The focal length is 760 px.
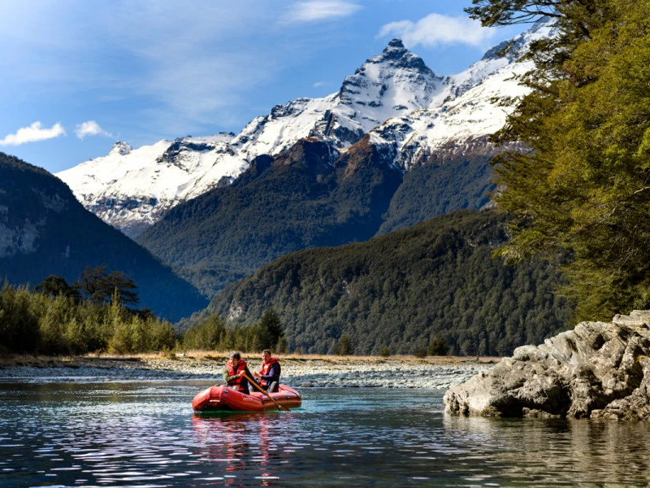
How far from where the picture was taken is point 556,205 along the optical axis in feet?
112

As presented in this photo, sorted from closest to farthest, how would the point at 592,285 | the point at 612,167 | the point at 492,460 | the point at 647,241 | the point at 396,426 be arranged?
the point at 492,460 < the point at 396,426 < the point at 612,167 < the point at 647,241 < the point at 592,285

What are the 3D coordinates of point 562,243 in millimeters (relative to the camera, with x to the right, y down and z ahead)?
(11026, -18, 35055)

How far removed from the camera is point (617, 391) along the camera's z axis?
22.3 metres

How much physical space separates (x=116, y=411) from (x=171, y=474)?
14.3 metres

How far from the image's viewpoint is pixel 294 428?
21.8 m

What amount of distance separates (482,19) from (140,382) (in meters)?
30.5

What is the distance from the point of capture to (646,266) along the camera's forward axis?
3251 centimetres

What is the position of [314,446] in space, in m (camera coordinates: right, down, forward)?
(-0.23, 4.61, 17.20)

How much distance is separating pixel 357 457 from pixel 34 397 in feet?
73.3

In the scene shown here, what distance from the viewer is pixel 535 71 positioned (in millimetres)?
40398

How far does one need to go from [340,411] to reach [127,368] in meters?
41.5

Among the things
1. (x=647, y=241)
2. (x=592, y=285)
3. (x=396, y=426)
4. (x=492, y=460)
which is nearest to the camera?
(x=492, y=460)

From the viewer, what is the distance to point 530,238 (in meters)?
35.5

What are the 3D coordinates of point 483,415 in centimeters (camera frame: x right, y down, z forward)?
(509, 551, 2436)

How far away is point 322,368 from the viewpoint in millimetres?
76066

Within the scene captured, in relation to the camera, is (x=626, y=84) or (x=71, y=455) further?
(x=626, y=84)

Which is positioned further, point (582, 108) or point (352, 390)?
point (352, 390)

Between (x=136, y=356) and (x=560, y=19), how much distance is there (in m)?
53.6

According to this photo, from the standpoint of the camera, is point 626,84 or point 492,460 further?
point 626,84

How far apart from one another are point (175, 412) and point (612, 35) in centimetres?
2359

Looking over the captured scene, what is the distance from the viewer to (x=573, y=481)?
40.0ft

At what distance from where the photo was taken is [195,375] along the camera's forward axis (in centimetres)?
5932
